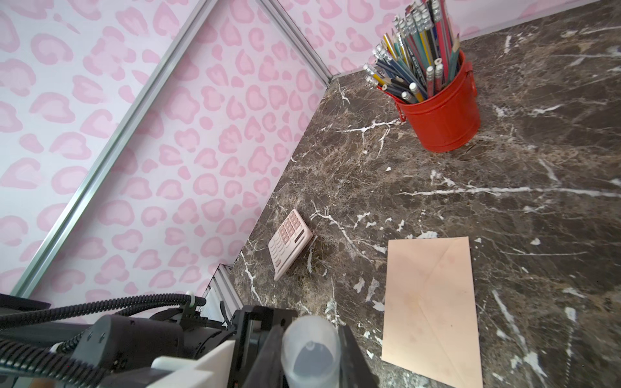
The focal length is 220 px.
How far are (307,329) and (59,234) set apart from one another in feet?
2.265

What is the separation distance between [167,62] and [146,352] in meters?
0.602

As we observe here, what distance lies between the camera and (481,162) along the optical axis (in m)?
0.320

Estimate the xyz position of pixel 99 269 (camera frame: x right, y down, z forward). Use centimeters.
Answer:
(-54.3, 18.3, 56.4)

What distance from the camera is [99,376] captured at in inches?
4.80

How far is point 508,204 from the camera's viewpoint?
0.912 feet

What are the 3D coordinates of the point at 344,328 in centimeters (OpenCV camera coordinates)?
(1.4, 5.0, 8.7)

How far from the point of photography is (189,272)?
69.0 centimetres

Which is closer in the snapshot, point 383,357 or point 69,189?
point 383,357

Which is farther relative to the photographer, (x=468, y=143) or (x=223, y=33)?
(x=223, y=33)

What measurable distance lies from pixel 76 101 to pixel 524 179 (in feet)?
2.741

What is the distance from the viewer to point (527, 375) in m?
0.211

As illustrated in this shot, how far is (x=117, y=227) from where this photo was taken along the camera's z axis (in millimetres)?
567

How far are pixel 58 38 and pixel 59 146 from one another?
0.678ft

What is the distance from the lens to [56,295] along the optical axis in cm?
52.6

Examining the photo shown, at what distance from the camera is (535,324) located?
0.221 metres

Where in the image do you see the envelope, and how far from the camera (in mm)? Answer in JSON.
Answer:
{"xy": [430, 302], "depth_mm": 288}

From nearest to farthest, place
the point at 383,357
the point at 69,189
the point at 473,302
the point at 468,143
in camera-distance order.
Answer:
the point at 473,302, the point at 383,357, the point at 468,143, the point at 69,189
